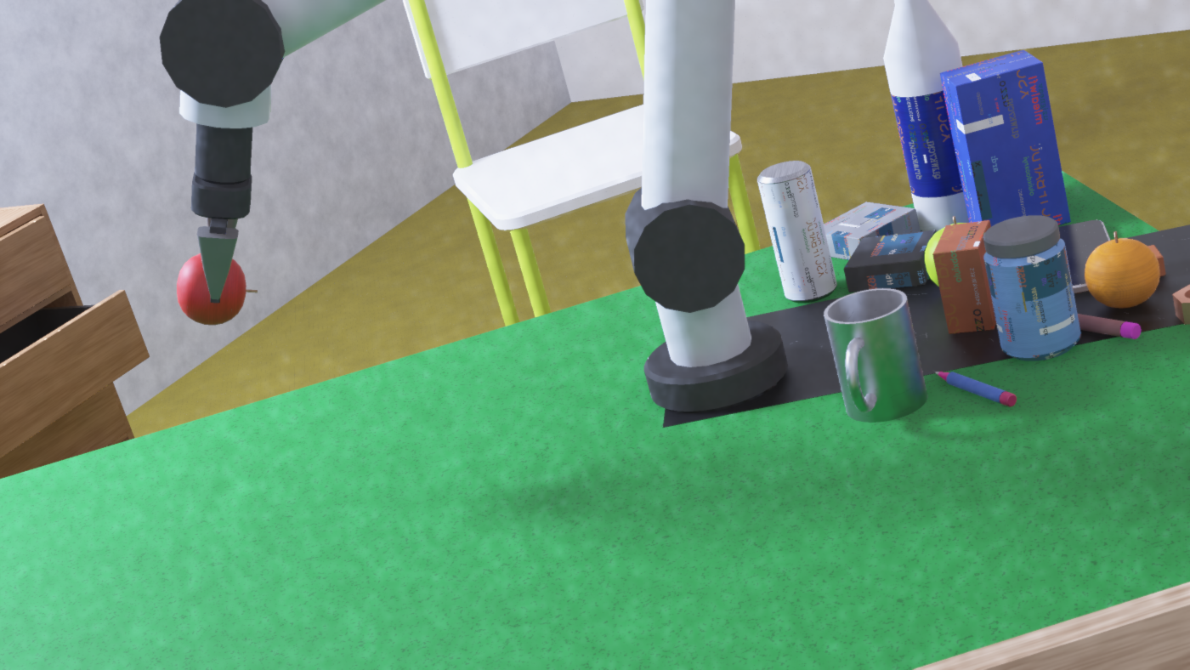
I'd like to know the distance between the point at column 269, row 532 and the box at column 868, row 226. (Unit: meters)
about 0.69 m
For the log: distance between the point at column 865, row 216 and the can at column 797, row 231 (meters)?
about 0.17 m
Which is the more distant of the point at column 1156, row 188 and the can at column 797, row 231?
the point at column 1156, row 188
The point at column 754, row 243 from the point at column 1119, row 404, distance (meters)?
about 1.70 m
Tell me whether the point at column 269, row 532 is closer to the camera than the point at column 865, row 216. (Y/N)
Y
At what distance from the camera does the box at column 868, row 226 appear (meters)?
about 1.91 m
